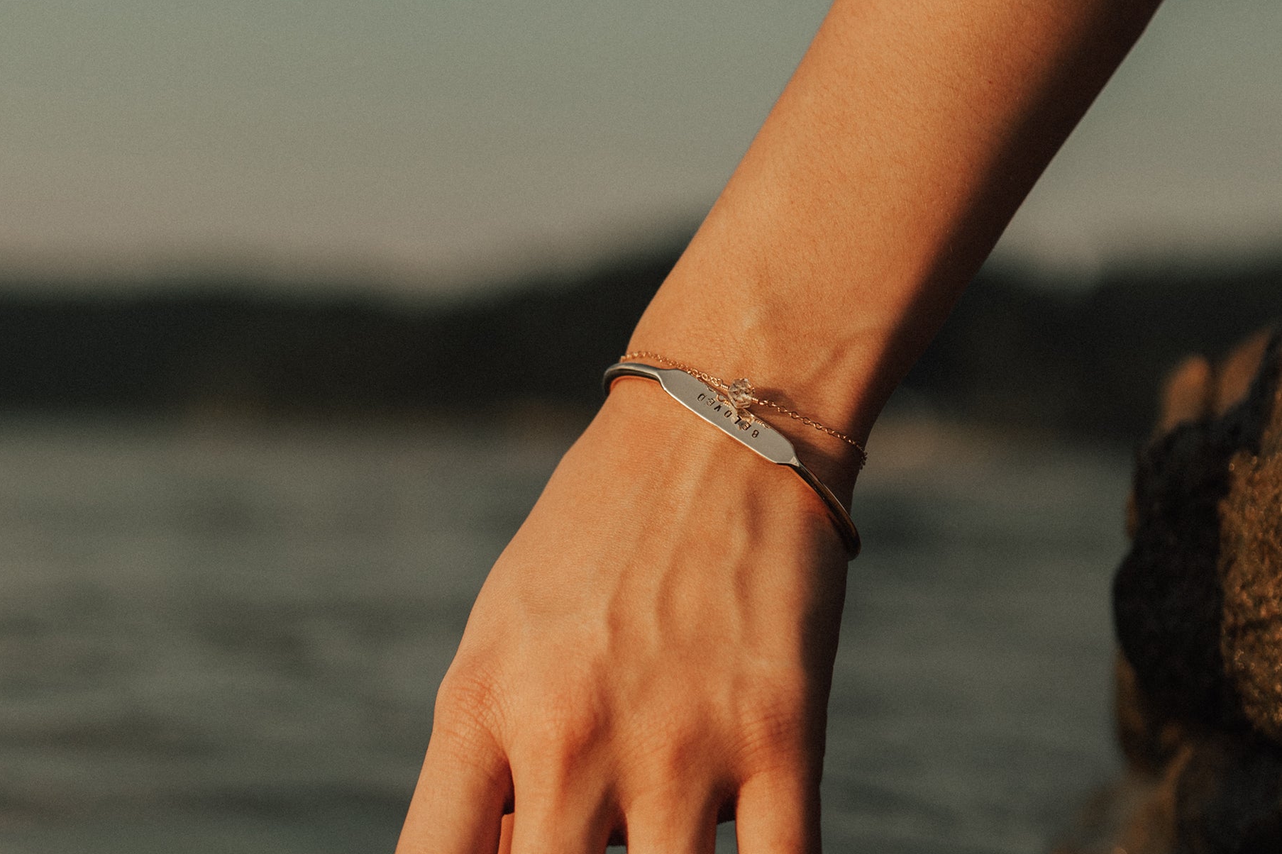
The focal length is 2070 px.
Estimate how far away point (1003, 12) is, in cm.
43.2
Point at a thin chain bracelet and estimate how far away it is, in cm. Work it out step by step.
Pixel: (742, 396)
Edge pixels: (626, 349), (867, 452)
Size in the image = √((867 − 626)² + (452 − 349)²) = 262 px
Real size ≈ 5.6 cm
Distance from the camera = focal length × real size ÷ size in the image = 2070 × 5.6 ÷ 262 = 44.2 cm
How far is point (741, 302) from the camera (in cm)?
45.5
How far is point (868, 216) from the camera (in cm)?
44.4
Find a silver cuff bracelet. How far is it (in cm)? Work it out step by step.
Pixel: (742, 434)
Edge pixels: (610, 365), (860, 537)
Size in the image = √((860 − 610)² + (537 − 365)²) = 303 px
Real size ≈ 6.5 cm
Distance from the camera = focal length × real size ÷ size in the image = 2070 × 6.5 ÷ 303 = 44.4 cm
